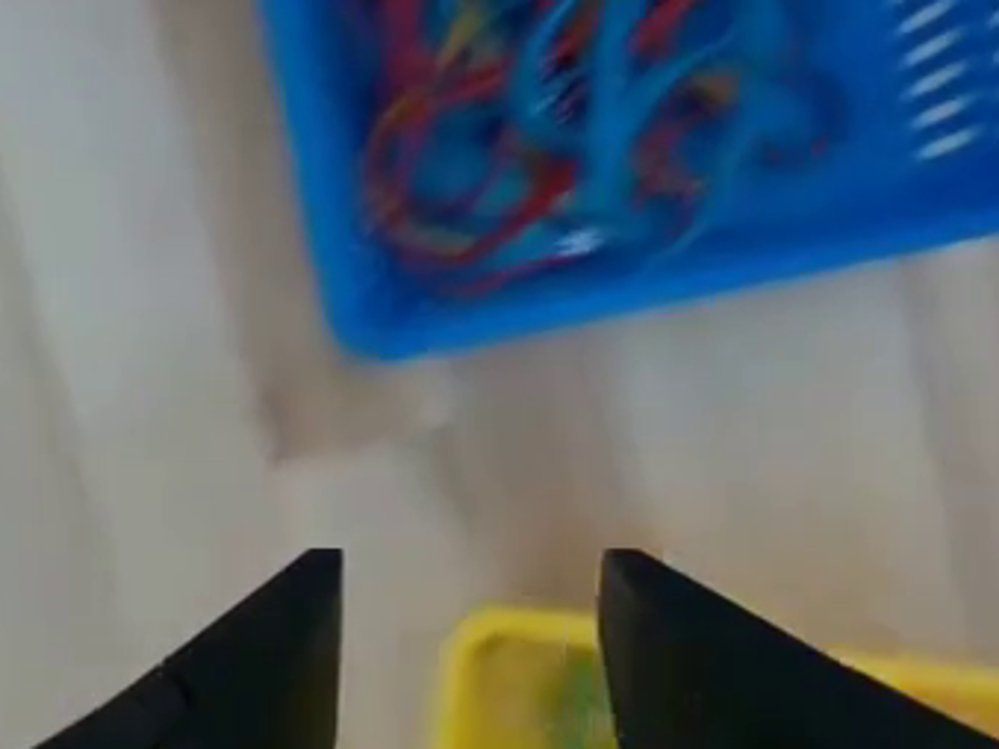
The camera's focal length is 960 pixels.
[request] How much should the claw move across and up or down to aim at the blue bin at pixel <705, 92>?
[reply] 6.1 cm right and 5.0 cm up, then it's aligned.
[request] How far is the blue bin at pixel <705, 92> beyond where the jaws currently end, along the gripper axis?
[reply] 13.0 cm forward.
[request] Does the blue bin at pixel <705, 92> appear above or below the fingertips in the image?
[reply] In the image, the blue bin at pixel <705, 92> is above the fingertips.
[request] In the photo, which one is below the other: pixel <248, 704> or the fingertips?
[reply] In the photo, pixel <248, 704> is below the fingertips.
